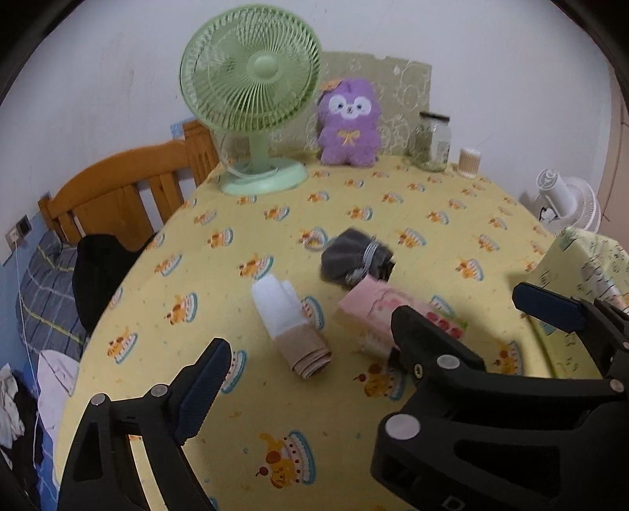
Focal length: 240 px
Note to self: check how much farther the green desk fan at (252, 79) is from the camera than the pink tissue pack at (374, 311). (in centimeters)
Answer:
Something like 7.0 cm.
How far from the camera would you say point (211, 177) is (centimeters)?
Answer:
Around 48.3 cm.
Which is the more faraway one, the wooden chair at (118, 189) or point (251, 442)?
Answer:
Probably the wooden chair at (118, 189).
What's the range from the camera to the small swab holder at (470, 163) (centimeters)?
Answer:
I'd estimate 45.1 cm.
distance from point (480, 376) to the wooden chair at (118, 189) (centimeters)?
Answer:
About 88.0 cm, straight-line.
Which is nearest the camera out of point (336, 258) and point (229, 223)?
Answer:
Point (336, 258).
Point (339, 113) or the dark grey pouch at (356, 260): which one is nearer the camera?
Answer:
The dark grey pouch at (356, 260) is nearer.
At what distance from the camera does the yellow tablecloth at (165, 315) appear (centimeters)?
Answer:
It's roughly 19.9 cm from the lens.
